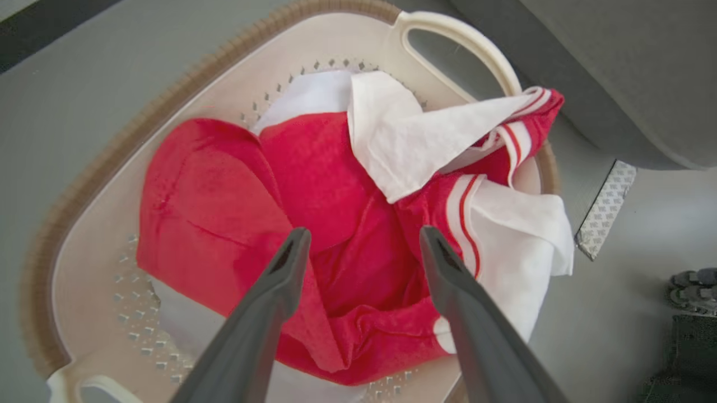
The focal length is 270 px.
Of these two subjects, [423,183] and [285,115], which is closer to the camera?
[423,183]

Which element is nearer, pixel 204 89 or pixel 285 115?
pixel 204 89

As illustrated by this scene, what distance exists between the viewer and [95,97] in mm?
289

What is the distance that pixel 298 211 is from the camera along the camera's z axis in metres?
0.224

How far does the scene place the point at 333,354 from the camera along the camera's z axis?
0.176m

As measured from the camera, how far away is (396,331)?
179 mm

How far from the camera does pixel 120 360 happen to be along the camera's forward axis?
14.3cm

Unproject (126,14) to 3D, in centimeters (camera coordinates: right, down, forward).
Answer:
(-28.3, -24.4, 31.2)

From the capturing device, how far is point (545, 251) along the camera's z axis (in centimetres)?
17.9

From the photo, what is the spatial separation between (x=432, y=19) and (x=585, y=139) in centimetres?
36.5

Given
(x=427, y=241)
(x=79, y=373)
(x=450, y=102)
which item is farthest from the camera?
(x=450, y=102)

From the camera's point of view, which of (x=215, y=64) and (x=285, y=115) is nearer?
(x=215, y=64)

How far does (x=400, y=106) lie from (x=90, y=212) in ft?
0.720

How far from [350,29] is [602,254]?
1.423ft

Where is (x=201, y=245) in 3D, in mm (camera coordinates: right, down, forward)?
(-90, 18, 155)

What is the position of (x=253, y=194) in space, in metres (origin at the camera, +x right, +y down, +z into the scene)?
(-0.067, -0.013, 0.175)

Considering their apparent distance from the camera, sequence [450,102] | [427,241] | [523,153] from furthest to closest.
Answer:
[450,102], [523,153], [427,241]

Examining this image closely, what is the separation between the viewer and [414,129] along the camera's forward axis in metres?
0.192

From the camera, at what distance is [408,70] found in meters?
0.227

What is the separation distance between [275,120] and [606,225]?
0.461 m

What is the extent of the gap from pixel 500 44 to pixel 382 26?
24.4 cm

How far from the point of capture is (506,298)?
16.7cm

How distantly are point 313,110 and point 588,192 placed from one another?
1.331 ft
